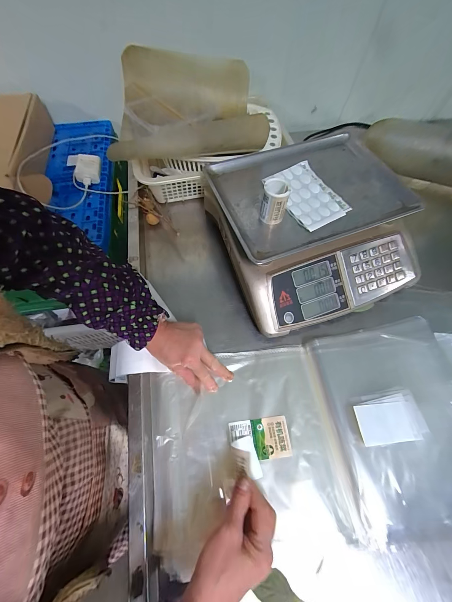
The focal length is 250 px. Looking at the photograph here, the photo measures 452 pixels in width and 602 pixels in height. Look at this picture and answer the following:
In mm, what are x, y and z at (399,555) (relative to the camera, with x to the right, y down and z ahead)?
(232, 340, 340)

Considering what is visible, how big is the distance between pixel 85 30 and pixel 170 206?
37.5cm

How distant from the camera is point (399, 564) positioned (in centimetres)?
33.6

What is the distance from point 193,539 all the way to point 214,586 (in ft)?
0.30

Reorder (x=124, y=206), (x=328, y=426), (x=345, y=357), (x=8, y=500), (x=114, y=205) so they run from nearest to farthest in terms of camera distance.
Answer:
(x=8, y=500), (x=328, y=426), (x=345, y=357), (x=114, y=205), (x=124, y=206)

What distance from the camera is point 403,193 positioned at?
49.5 cm

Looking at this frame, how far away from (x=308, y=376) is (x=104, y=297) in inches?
13.37

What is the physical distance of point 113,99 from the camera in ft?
2.31

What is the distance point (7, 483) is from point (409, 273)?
0.61 m

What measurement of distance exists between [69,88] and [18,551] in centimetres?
100.4

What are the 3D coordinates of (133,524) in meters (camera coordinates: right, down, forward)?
(-0.117, 0.282, 0.321)

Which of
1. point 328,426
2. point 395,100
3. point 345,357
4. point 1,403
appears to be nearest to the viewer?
point 1,403

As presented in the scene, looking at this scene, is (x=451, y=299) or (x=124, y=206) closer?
(x=451, y=299)

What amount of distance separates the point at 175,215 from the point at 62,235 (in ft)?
1.13

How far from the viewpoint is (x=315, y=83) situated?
26.46 inches

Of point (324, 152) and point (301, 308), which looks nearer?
point (301, 308)

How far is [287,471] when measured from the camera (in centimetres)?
37.2

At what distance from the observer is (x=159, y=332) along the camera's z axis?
38.0cm

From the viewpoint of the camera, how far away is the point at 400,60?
26.76 inches

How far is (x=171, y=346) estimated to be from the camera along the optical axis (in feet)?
1.23

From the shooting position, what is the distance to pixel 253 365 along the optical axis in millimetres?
441

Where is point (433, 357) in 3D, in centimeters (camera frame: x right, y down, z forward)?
(36.4, 9.9, 44.6)

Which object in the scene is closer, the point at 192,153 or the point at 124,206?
the point at 192,153
